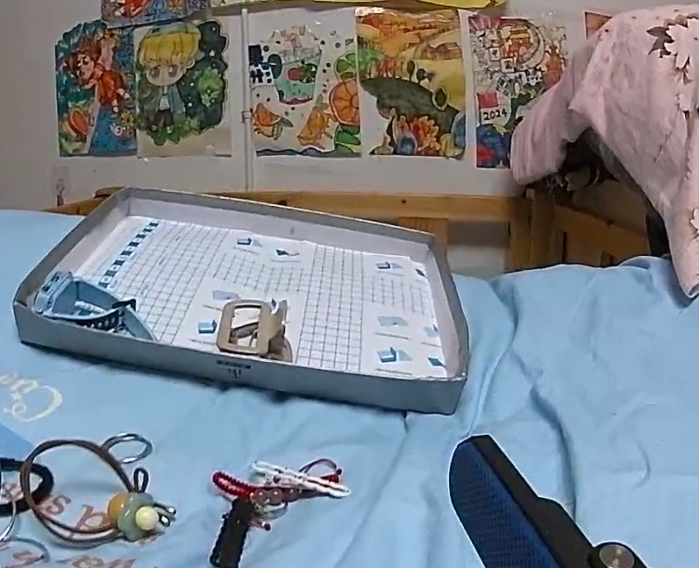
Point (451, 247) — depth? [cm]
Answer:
about 129.0 centimeters
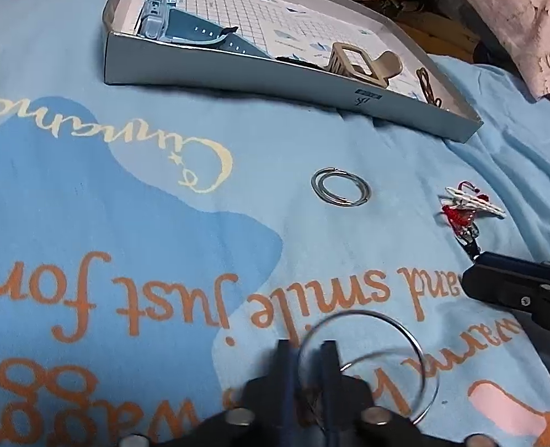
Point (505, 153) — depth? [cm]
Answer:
about 29.8 centimeters
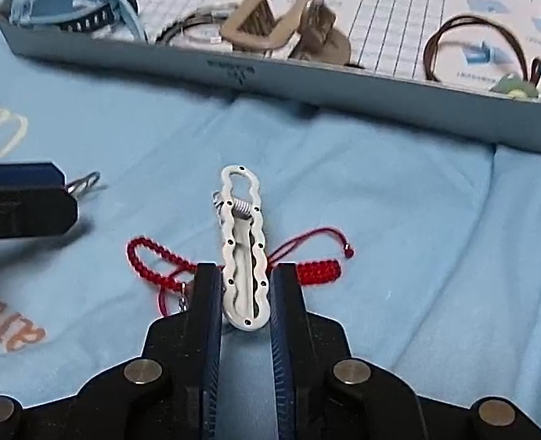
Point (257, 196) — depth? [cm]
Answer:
about 15.6 centimeters
